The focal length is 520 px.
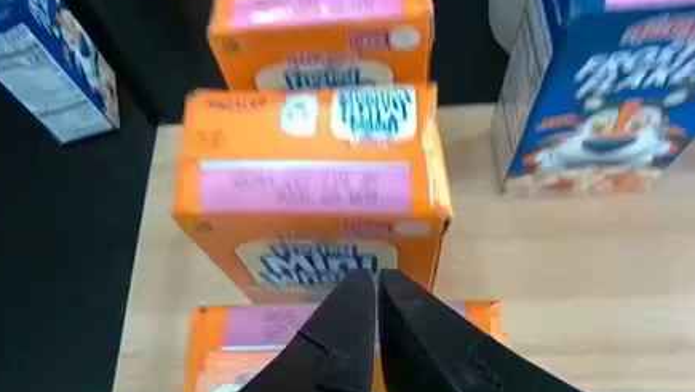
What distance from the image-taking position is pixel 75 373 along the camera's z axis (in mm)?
279

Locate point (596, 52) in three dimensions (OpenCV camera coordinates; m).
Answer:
(0.081, -0.047, 0.171)

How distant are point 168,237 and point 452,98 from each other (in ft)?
0.655

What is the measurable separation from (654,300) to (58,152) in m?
0.366

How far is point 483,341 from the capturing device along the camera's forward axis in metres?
0.073

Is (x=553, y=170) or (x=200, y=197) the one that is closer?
(x=200, y=197)

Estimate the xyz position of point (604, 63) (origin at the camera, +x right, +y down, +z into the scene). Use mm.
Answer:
(86, -44, 176)

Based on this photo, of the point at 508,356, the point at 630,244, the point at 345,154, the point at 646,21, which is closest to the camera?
the point at 508,356

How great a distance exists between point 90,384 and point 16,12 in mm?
200

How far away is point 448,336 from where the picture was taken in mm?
74

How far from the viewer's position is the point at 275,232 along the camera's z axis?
0.478ft

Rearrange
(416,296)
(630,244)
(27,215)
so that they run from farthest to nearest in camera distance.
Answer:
(27,215), (630,244), (416,296)

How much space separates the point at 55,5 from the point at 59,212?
5.02 inches

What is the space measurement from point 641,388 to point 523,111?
126 mm

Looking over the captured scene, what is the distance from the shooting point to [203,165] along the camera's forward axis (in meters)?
0.136

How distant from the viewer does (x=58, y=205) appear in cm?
33.2

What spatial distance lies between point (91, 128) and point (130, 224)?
7.9 centimetres

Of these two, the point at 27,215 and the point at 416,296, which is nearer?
the point at 416,296

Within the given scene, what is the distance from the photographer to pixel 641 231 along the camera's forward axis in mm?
248

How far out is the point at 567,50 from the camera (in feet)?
0.558

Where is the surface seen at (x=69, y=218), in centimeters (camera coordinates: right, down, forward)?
(-17.8, 1.4, 32.7)

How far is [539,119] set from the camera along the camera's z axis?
0.665ft
